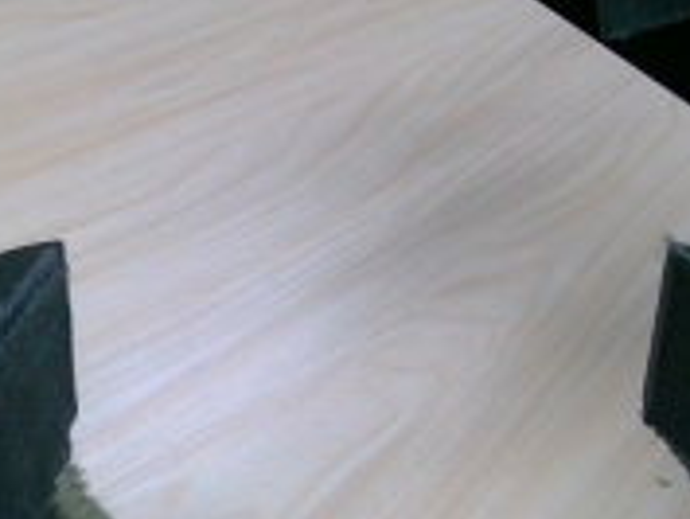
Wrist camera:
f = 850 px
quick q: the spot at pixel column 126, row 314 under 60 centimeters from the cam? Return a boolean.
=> true
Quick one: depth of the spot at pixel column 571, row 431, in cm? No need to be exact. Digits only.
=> 34
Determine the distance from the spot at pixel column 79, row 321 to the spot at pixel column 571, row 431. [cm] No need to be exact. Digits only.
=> 19
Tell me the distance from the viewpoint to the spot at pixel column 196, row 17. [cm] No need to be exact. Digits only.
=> 45
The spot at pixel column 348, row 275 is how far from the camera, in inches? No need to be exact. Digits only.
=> 14
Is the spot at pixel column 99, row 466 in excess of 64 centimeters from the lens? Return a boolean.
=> false
